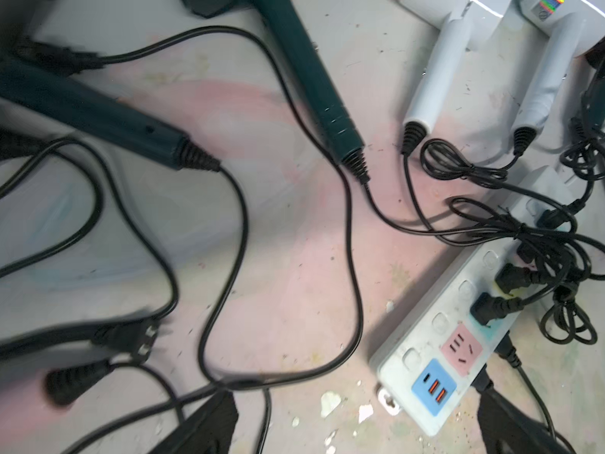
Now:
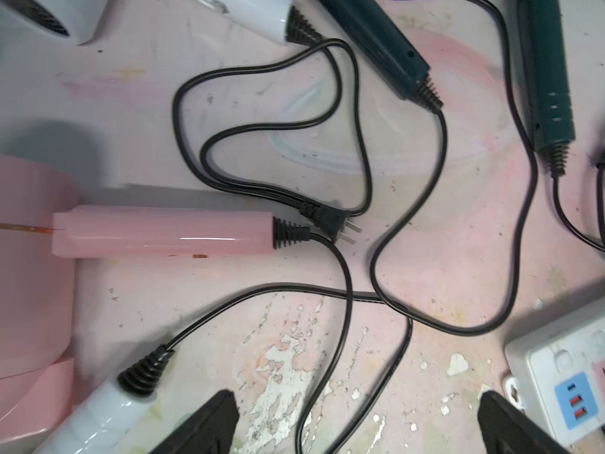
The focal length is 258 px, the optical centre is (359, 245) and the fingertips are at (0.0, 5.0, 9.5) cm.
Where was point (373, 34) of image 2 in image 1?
[99, 121]
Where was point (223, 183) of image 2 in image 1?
out of view
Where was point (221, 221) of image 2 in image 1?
out of view
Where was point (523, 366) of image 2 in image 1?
[379, 382]
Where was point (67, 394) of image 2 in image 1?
out of view
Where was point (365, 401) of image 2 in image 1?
out of view
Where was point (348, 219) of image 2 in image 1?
[152, 326]
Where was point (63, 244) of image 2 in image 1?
out of view
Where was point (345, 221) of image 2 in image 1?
[148, 331]
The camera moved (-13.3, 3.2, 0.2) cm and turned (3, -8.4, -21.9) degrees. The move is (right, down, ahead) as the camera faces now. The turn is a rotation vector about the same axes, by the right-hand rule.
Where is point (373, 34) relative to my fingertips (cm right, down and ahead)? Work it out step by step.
Same point in image 1: (99, 121)
Lens distortion: small
Without the rotation = (99, 121) rotated by (-3, 8.4, 21.9) degrees = (222, 80)
Shift in x = 222 - 373 = -151 px
Pixels from centre = 222 - 359 = -137 px
Depth = (focal length * move right - pixels from centre * move ahead) / shift = (258 * (-13.3) - (-137) * 0.2) / (-151) = (-3431.4 - (-27.4)) / (-151) = -3404 / (-151) = 22.5 cm
Right of the camera ≈ 1.3 cm
Down from the camera ≈ -17.3 cm
Offset = (right, down, depth) - fingertips = (1.3, -17.3, 22.5) - (0.0, 5.0, 9.5) = (1.3, -22.3, 13.0) cm
Between the fingers? no
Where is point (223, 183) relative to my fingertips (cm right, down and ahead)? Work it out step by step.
Same point in image 1: out of view, so can't triangulate
Depth by eye ≈ 21.3 cm
Right of the camera ≈ -11.2 cm
Down from the camera ≈ -4.8 cm
Offset = (right, down, depth) - fingertips = (-11.2, -4.8, 21.3) - (0.0, 5.0, 9.5) = (-11.2, -9.8, 11.8) cm
Between the fingers? no
